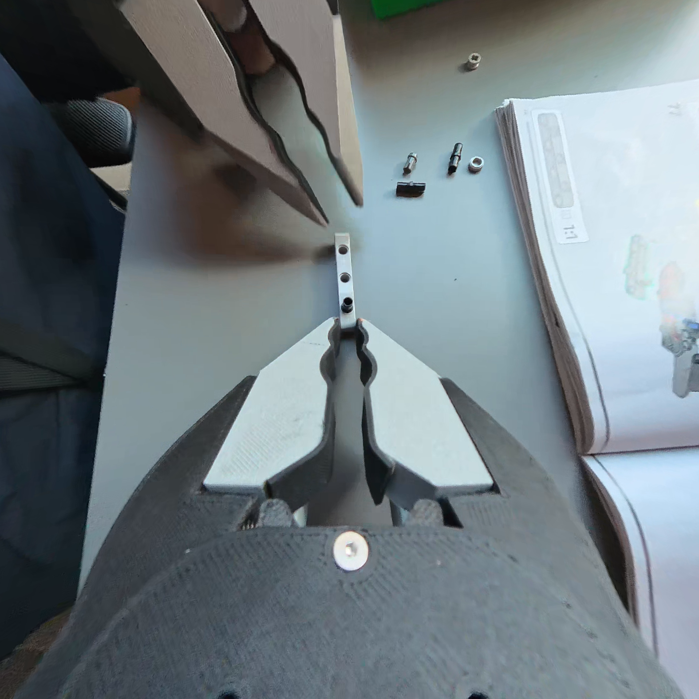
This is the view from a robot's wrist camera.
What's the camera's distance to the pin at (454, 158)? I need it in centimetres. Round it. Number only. 17
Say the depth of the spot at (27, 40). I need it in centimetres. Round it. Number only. 19
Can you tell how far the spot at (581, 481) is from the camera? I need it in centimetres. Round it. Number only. 13
